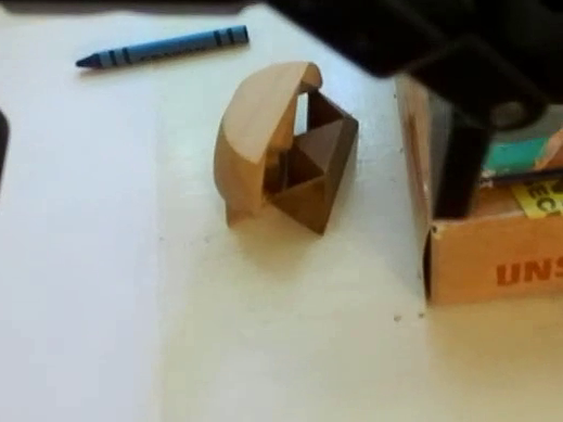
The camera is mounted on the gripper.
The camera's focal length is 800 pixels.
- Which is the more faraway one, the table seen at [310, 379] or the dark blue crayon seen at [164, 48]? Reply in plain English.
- I think the dark blue crayon.
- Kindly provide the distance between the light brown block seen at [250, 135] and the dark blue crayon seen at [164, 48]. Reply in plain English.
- Around 11.9 cm, point to point.
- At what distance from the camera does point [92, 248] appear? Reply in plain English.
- The depth is 34.9 cm.
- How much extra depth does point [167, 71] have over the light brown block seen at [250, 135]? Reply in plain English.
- My estimate is 9.4 cm.
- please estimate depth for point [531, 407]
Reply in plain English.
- Maybe 27.3 cm.
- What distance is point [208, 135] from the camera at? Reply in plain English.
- Point [208, 135] sits about 37.7 cm away.
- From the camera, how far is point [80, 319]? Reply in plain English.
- I'd estimate 33.0 cm.
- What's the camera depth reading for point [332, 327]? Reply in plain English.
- Its depth is about 30.7 cm.
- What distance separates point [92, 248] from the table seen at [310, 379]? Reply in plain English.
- I'd say 11.5 cm.
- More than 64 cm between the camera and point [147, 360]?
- no
